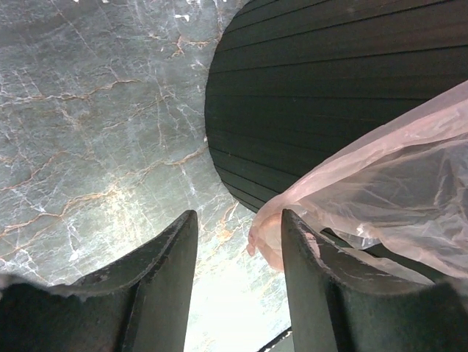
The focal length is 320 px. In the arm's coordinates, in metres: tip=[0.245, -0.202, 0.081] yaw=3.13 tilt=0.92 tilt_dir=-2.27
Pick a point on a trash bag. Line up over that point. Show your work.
Trash bag: at (433, 188)
Where the gripper would land: (166, 188)
Gap right in the picture: about 0.013 m
Gap up in the picture: about 0.027 m
Picture right, in the arm's axes = (cos(yaw), sin(yaw)) = (cos(3.13), sin(3.13)) = (-1.000, 0.012)
Picture up, in the arm's axes = (-sin(yaw), cos(yaw)) = (-0.012, -1.000)
Move = gap right * picture right + gap up * picture up = 0.013 * (-1.000, 0.012) + 0.027 * (-0.012, -1.000) = (-0.013, -0.027) m
New position = tip + move = (0.245, -0.202) + (-0.013, -0.027) = (0.232, -0.229) m
Length of the move = sqrt((-0.013)^2 + (-0.027)^2) = 0.030 m
Lined up before the move (within 0.02 m)? 0.030 >= 0.02, so no
